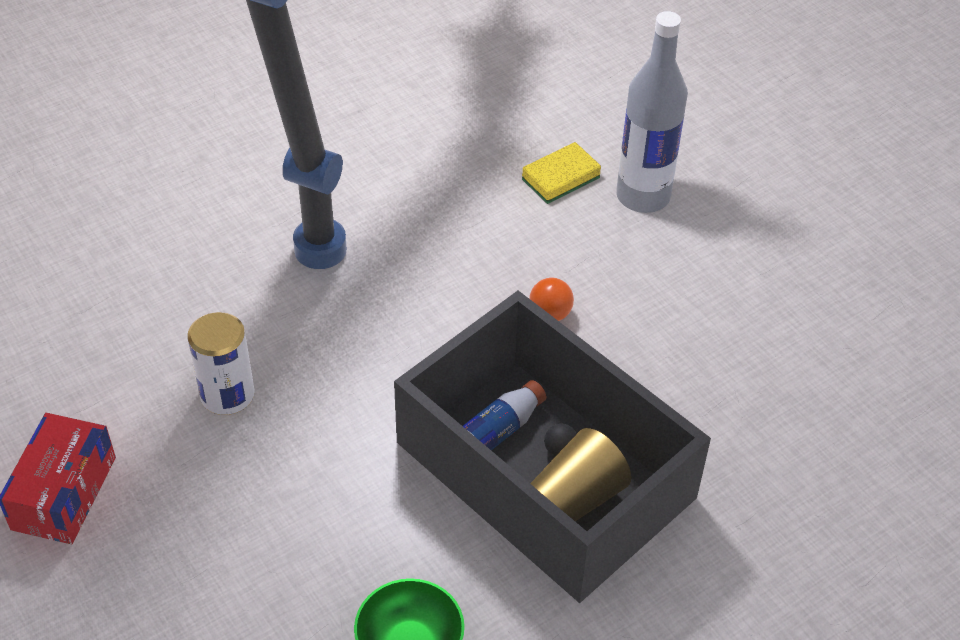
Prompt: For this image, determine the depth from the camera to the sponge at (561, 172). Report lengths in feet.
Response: It's 6.7 ft away.

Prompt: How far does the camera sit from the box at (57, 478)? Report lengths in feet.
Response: 5.4 ft or so.

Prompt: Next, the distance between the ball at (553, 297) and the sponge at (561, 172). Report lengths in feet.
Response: 0.8 ft

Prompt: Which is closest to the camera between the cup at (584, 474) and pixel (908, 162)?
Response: The closer one is the cup at (584, 474).

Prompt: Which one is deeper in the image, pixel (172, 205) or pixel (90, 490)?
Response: I'd go with pixel (172, 205).

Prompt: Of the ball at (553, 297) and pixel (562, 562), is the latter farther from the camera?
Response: No.

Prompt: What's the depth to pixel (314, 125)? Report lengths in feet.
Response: Around 5.7 ft.

